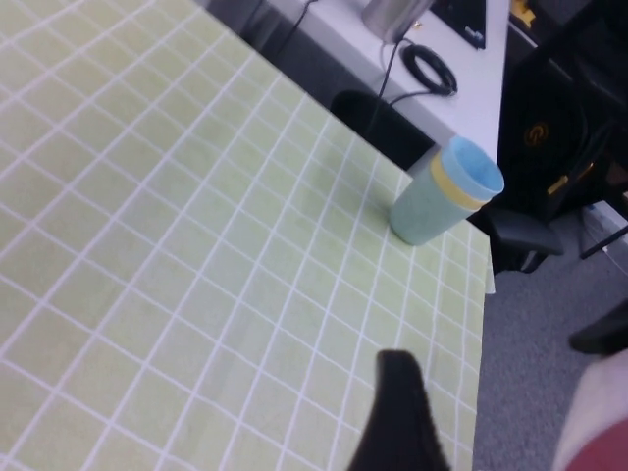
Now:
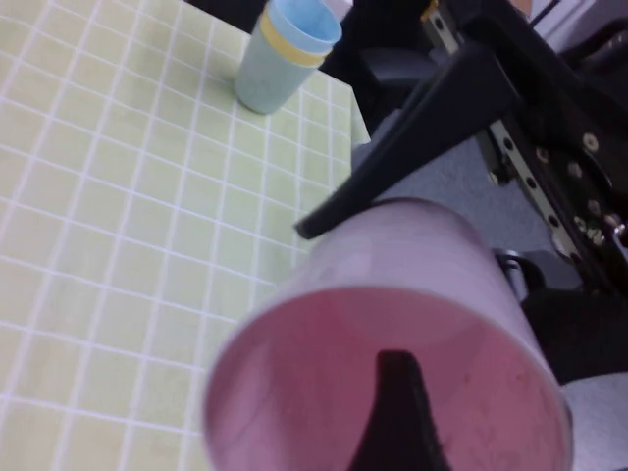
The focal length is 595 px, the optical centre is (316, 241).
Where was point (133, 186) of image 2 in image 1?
[295, 283]
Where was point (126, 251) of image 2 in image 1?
[281, 341]
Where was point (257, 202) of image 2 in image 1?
[397, 324]
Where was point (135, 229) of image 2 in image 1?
[291, 322]
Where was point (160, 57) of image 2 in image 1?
[331, 177]
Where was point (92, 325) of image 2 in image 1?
[244, 403]
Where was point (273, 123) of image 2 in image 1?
[417, 255]
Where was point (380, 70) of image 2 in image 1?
[503, 229]
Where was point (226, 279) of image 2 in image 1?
[362, 391]
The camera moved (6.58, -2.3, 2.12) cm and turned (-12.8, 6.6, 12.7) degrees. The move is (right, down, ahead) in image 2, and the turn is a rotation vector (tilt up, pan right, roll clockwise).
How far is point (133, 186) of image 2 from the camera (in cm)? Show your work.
In image 1: (295, 283)
Lens distortion: small
With the camera's turn undone = (295, 283) rotated by (12.8, -6.6, -12.7) degrees = (221, 161)
Parallax in x = 221 − 133 = 88 px
Pixels from centre = 221 − 316 = -95 px
Depth = (focal length × move right − pixels from centre × move ahead) ÷ parallax = (595 × 6.58 − (-95) × 2.12) ÷ 88 = (3915.1 − (-201.4)) ÷ 88 = 4116.5 ÷ 88 = 46.8 cm
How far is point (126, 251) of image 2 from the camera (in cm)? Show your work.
In image 1: (281, 341)
Lens distortion: small
With the camera's turn undone = (281, 341) rotated by (12.8, -6.6, -12.7) degrees = (221, 221)
Parallax in x = 221 − 126 = 95 px
Pixels from centre = 221 − 316 = -95 px
Depth = (focal length × move right − pixels from centre × move ahead) ÷ parallax = (595 × 6.58 − (-95) × 2.12) ÷ 95 = (3915.1 − (-201.4)) ÷ 95 = 4116.5 ÷ 95 = 43.3 cm
